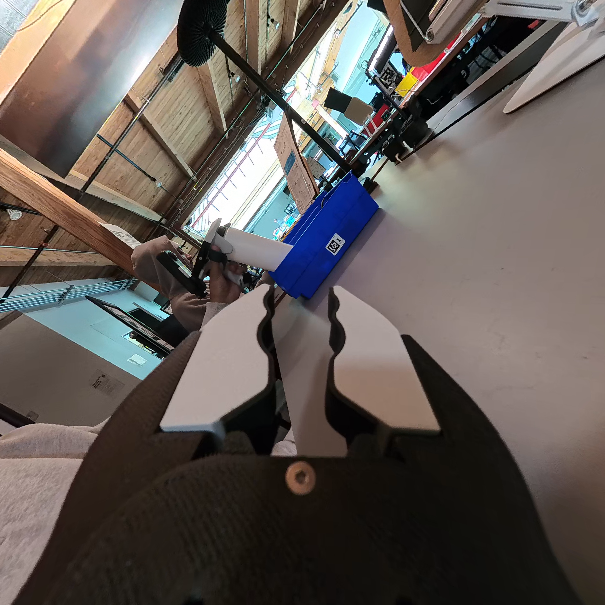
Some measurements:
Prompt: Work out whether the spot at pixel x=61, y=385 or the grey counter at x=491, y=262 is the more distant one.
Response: The spot at pixel x=61, y=385

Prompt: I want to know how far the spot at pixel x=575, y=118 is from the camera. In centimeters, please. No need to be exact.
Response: About 22 cm

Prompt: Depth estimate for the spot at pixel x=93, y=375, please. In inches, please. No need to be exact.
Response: About 143 in

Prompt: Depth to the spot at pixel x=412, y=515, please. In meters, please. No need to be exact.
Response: About 0.05 m

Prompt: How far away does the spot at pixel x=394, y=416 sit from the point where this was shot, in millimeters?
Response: About 67 mm

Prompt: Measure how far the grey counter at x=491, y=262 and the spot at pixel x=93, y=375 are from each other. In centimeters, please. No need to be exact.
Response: About 476 cm

